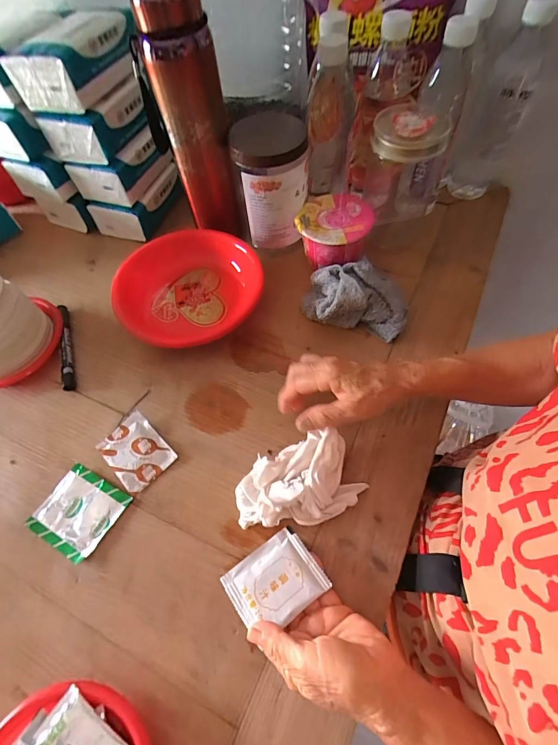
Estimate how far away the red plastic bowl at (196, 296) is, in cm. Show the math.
Edge pixels: (111, 286), (263, 286)
Physical size across the view ≈ 20.9 cm
Size in the image = 263 − 111 = 152 px
Focal length ≈ 370 px
Depth = focal length × physical size ÷ size in the image = 370 × 20.9 ÷ 152 = 50.9 cm
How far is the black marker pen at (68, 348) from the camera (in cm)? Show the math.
Edge pixels: (64, 305), (69, 391)
Physical size across the view ≈ 11.3 cm
Size in the image = √((69 − 64)² + (391 − 305)²) = 86 px
Depth = focal length × physical size ÷ size in the image = 370 × 11.3 ÷ 86 = 48.6 cm
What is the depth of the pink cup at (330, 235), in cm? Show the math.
Edge pixels: (294, 222), (374, 222)
Physical size across the view ≈ 11.0 cm
Size in the image = 374 − 294 = 80 px
Depth = focal length × physical size ÷ size in the image = 370 × 11.0 ÷ 80 = 50.9 cm
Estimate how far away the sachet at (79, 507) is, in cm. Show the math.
Edge pixels: (105, 479), (52, 547)
Physical size across the view ≈ 8.9 cm
Size in the image = √((105 − 52)² + (547 − 479)²) = 86 px
Depth = focal length × physical size ÷ size in the image = 370 × 8.9 ÷ 86 = 38.3 cm
